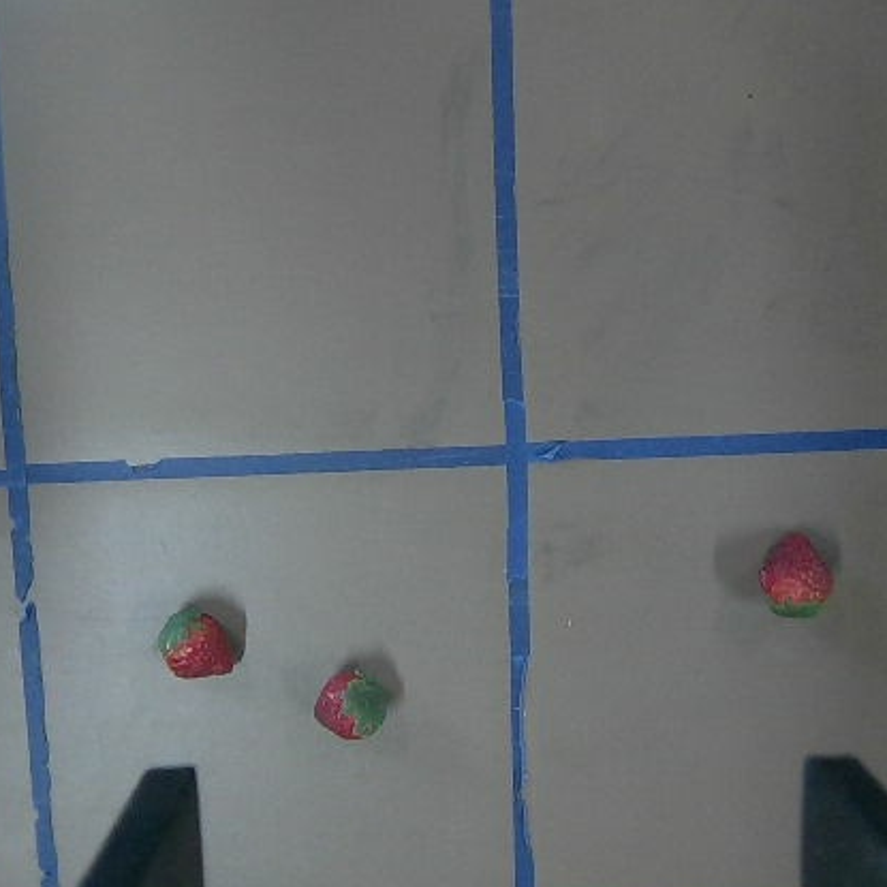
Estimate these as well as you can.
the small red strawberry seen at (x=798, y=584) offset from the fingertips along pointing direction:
30 cm.
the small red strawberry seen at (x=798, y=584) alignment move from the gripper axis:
Right 16 cm, down 5 cm.
